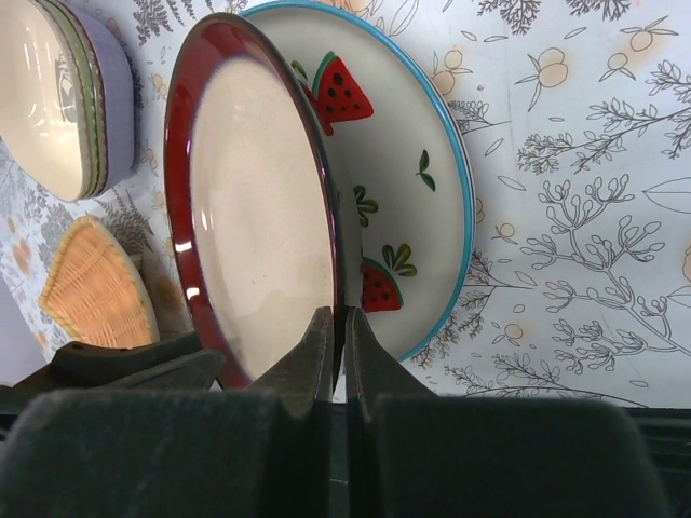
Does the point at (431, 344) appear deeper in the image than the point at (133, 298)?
No.
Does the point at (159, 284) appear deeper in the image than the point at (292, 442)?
Yes.
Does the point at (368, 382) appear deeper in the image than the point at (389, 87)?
No.
